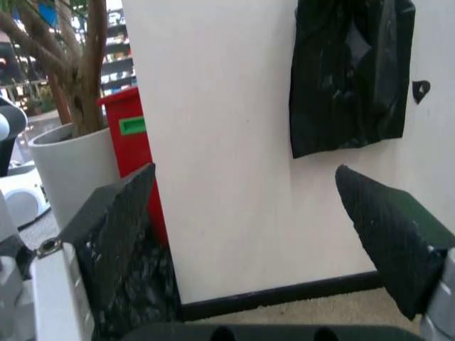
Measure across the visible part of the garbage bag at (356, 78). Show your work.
Real size ≈ 30.0 cm
Edges: (291, 75), (408, 82)
Apparent size = √((408 - 291)² + (82 - 75)²) = 117 px
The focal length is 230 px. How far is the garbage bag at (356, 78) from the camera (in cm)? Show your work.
Distance from the camera = focal length · real size / apparent size = 230 · 30.0 / 117 = 59.0 cm
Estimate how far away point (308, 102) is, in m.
0.565
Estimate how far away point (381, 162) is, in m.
0.667
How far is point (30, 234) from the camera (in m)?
1.413
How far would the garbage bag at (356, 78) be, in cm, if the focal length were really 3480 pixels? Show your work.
Distance from the camera = focal length · real size / apparent size = 3480 · 30.0 / 117 = 892.3 cm
